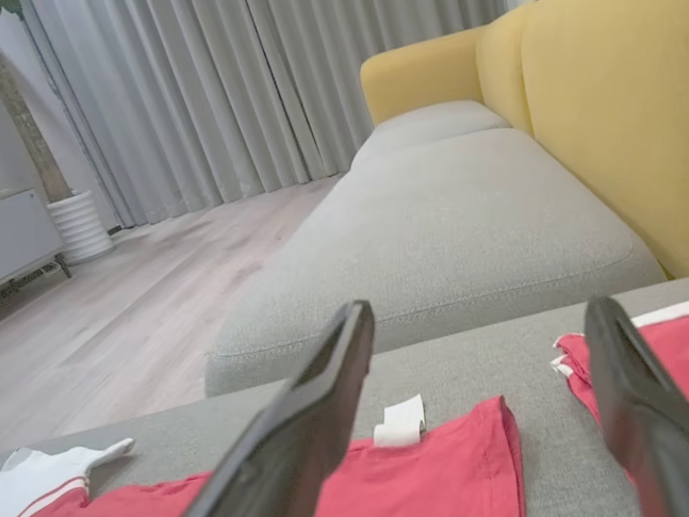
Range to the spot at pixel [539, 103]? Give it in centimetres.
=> 129.5 centimetres
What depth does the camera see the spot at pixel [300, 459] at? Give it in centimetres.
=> 7.8 centimetres
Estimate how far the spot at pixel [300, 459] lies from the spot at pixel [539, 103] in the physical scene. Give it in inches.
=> 54.6 inches
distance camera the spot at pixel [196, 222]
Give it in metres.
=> 3.614 metres
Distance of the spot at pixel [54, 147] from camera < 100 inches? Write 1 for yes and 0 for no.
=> 0
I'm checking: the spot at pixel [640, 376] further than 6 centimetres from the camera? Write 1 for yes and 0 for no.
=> 1
